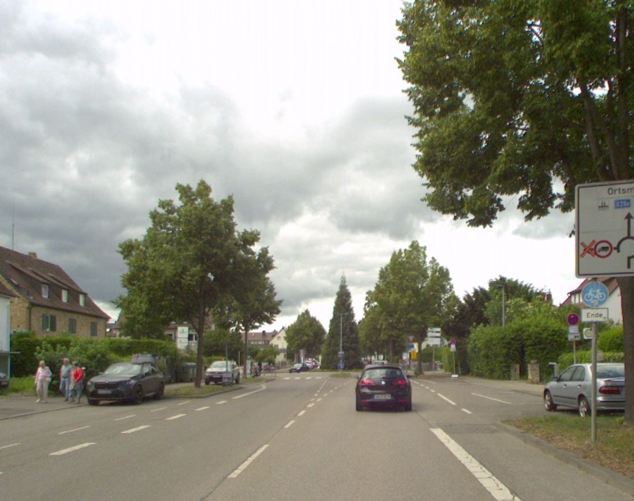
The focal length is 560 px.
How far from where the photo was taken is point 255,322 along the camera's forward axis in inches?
1839

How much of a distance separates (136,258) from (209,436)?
17883 millimetres

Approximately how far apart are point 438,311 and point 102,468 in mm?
40801

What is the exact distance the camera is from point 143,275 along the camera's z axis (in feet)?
91.3

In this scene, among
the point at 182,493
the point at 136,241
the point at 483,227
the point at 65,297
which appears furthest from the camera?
the point at 65,297

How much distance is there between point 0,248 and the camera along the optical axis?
5479 centimetres

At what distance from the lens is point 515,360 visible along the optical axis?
3420cm

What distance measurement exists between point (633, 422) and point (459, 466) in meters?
4.45

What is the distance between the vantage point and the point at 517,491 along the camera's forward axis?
5.90 meters

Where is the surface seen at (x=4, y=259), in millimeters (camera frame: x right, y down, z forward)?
(-27679, 1131, 53096)

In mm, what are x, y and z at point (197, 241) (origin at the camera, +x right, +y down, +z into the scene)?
(-5898, -292, 29404)

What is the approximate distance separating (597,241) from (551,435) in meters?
3.38

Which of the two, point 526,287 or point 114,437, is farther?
point 526,287

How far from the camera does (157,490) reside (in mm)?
6562

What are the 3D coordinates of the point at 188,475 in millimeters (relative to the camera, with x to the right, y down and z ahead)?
(-1752, 3026, 7430)

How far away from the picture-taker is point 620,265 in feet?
29.0

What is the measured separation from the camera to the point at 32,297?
165ft

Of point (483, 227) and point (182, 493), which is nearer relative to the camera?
point (182, 493)

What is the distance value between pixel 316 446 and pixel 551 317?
106ft

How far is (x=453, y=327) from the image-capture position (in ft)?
150

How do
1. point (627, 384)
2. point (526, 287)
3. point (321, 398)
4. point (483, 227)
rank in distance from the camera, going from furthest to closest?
point (526, 287) > point (321, 398) > point (483, 227) > point (627, 384)

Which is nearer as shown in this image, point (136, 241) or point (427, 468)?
point (427, 468)

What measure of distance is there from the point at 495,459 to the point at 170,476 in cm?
473
